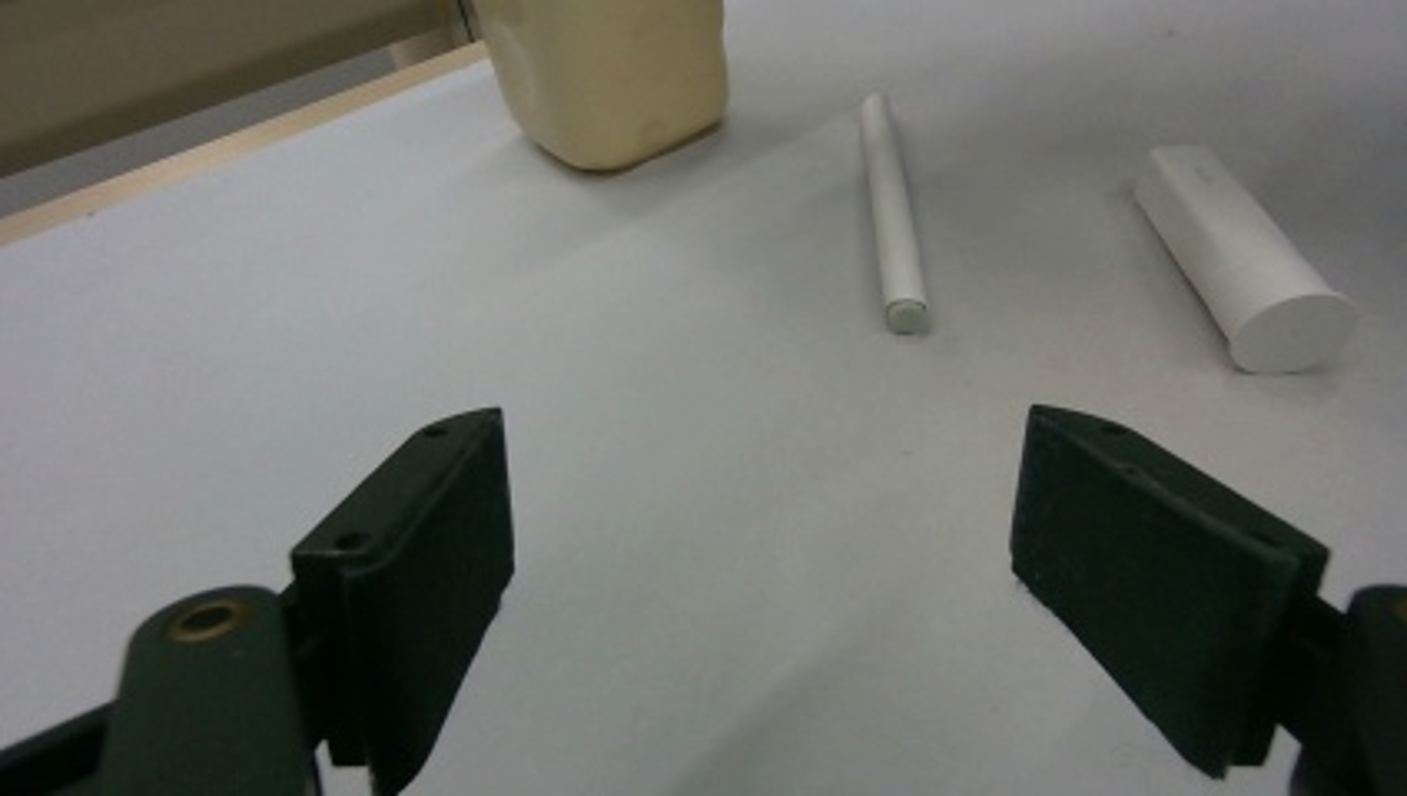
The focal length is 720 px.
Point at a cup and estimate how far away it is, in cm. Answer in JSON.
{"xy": [612, 74], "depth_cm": 27.4}
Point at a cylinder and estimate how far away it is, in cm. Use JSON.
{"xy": [1246, 253], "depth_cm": 19.7}
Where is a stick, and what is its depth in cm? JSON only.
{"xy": [887, 207], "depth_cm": 25.6}
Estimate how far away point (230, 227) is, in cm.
31.6
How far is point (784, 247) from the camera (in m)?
0.260
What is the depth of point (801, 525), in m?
0.179
